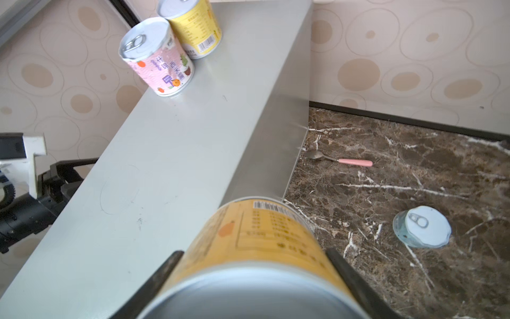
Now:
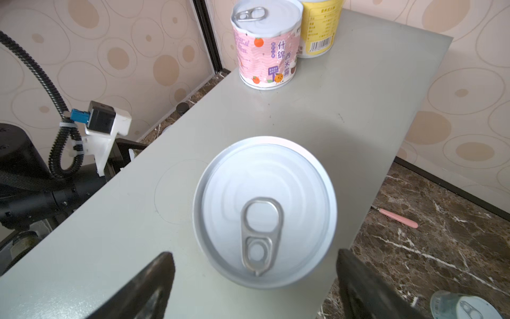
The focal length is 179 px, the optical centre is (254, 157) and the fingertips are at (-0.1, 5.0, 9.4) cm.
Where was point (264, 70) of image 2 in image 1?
[161, 81]
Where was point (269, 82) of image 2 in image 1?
[171, 88]
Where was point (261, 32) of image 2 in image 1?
[140, 56]
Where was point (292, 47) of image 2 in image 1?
[171, 57]
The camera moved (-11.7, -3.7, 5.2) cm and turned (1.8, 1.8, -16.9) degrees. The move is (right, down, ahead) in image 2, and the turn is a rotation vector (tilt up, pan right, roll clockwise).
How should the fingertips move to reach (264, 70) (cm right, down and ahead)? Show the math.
In image 1: (161, 81)
Lens distortion: small
Corrected for the turn = (161, 81) rotated by (-1.8, -1.8, 16.9) degrees = (181, 62)
Shift in x = 181 − 264 = -83 px
Pixels from centre = 181 − 254 = -73 px
Depth = (focal length × move right − pixels from centre × move ahead) / shift = (179 × (-11.7) − (-73) × 5.2) / (-83) = (-2094.3 − (-379.6)) / (-83) = -1714.7 / (-83) = 20.7 cm
Right of the camera ≈ 1.1 cm
Down from the camera ≈ -9.4 cm
Offset = (right, down, depth) − fingertips = (1.1, -9.4, 20.7) − (-0.1, 5.0, 9.4) = (1.2, -14.4, 11.3) cm
Between the fingers? no
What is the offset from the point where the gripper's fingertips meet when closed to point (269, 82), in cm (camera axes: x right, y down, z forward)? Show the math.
In image 1: (171, 88)
Lens distortion: small
Corrected for the turn = (171, 88) rotated by (-1.8, -1.8, 16.9) degrees = (188, 72)
Shift in x = 188 − 269 = -81 px
Pixels from centre = 188 − 254 = -66 px
Depth = (focal length × move right − pixels from centre × move ahead) / shift = (179 × (-11.7) − (-66) × 5.2) / (-81) = (-2094.3 − (-343.2)) / (-81) = -1751.1 / (-81) = 21.6 cm
Right of the camera ≈ 1.8 cm
Down from the camera ≈ -8.5 cm
Offset = (right, down, depth) − fingertips = (1.8, -8.5, 21.6) − (-0.1, 5.0, 9.4) = (1.9, -13.5, 12.2) cm
Between the fingers? no
